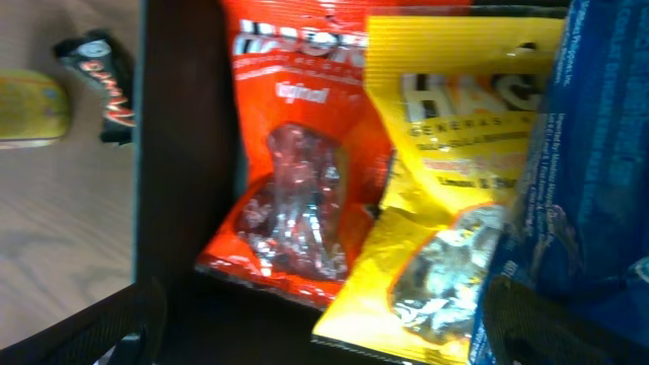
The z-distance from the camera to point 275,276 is 17 cm.
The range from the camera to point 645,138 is 7 cm.
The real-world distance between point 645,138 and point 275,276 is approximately 15 cm.
